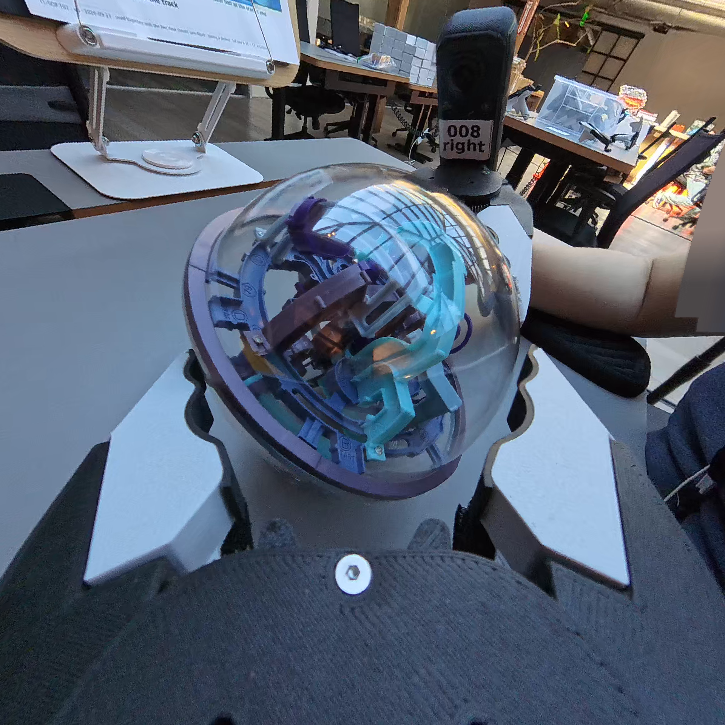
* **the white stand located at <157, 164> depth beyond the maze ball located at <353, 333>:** 30.6 cm
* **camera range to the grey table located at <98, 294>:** 25.8 cm
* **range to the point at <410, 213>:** 11.8 cm
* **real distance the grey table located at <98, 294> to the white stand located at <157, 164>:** 26.9 cm
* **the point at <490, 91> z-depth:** 19.6 cm
